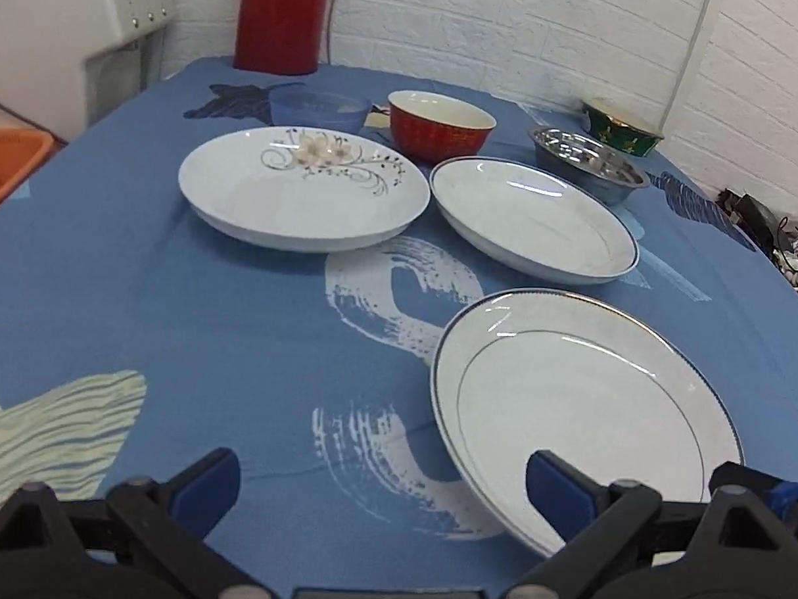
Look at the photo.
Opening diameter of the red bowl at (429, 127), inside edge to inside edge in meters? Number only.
0.098
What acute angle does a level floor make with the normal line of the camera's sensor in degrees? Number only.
38
